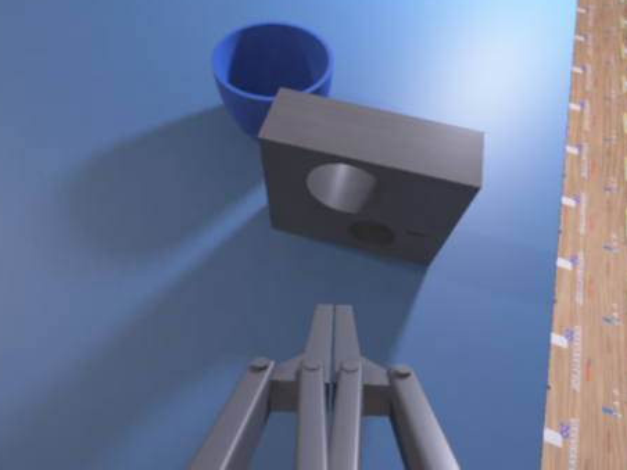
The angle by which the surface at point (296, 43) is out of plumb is 3°.
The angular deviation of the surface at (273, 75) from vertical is 19°.
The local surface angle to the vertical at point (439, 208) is 0°.
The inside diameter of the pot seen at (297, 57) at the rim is 3.8 inches.
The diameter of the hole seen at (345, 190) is 2.1 inches.
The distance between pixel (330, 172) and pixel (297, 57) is 6.3 inches.
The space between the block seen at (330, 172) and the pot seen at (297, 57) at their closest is 1.3 inches.
